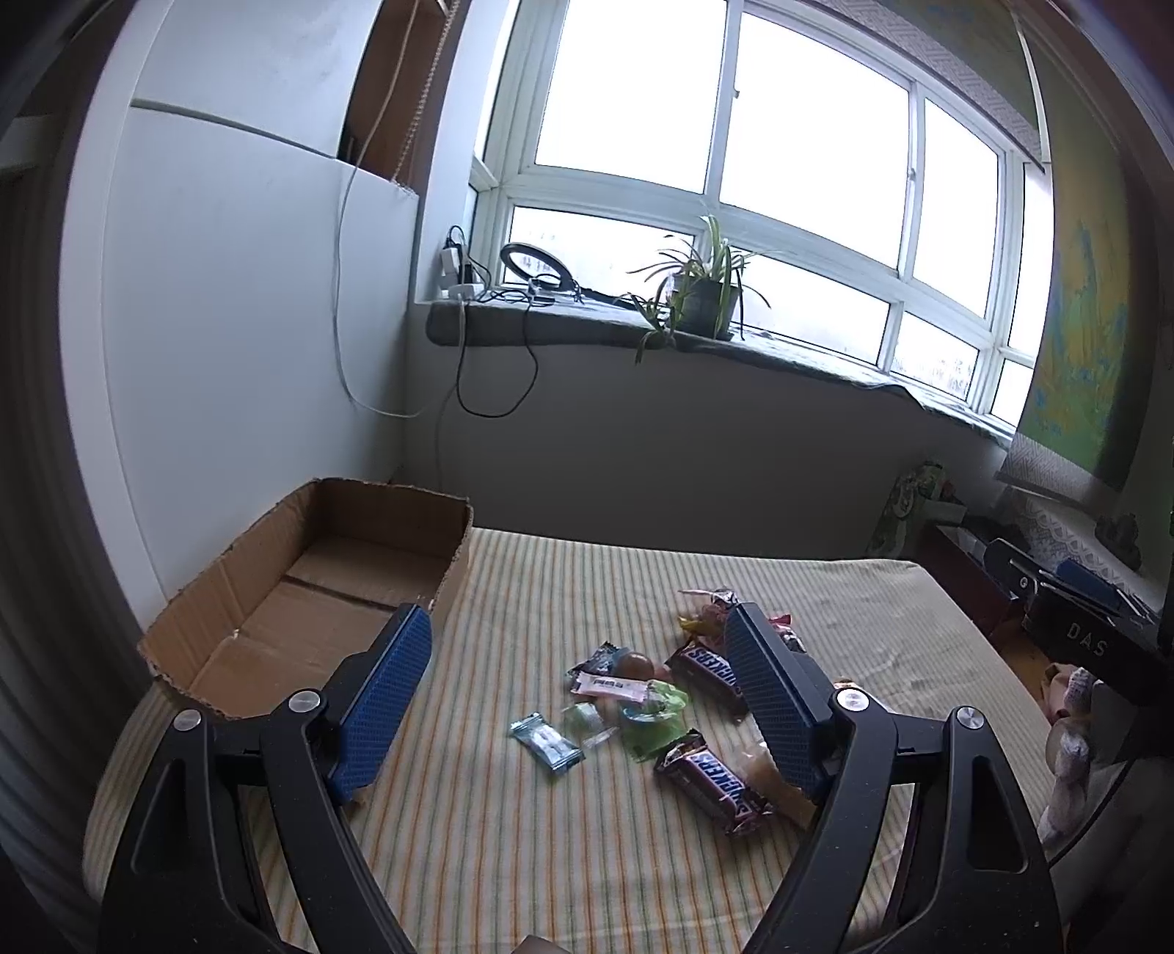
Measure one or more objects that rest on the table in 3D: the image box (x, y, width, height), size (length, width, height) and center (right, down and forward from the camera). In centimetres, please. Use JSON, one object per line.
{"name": "brown snickers bar", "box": [655, 729, 119, 108], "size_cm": [7.8, 3.8, 1.9], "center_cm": [7.7, 18.6, 21.7]}

